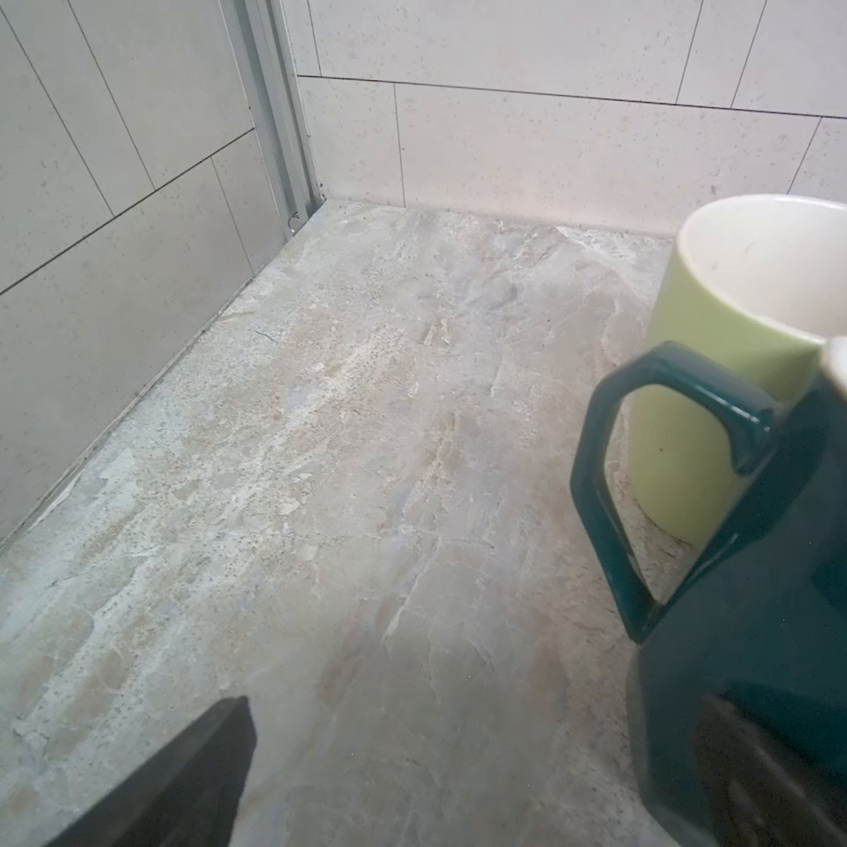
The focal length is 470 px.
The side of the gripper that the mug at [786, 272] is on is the right.
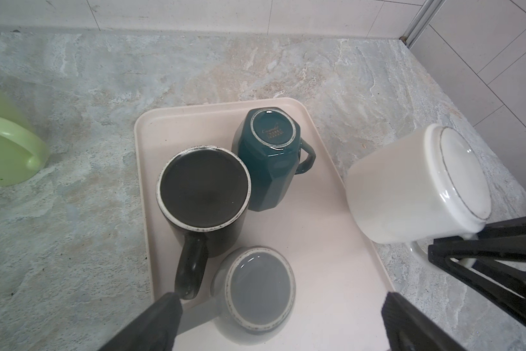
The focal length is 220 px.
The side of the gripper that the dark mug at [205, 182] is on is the left.
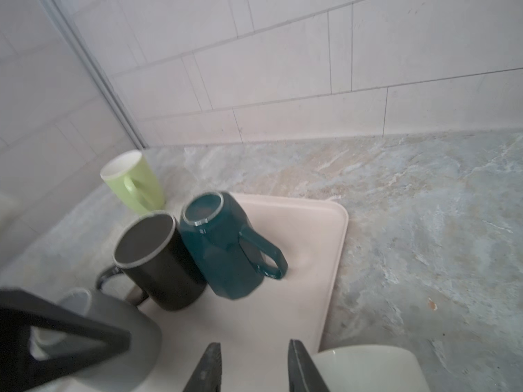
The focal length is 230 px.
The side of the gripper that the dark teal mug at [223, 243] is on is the left.
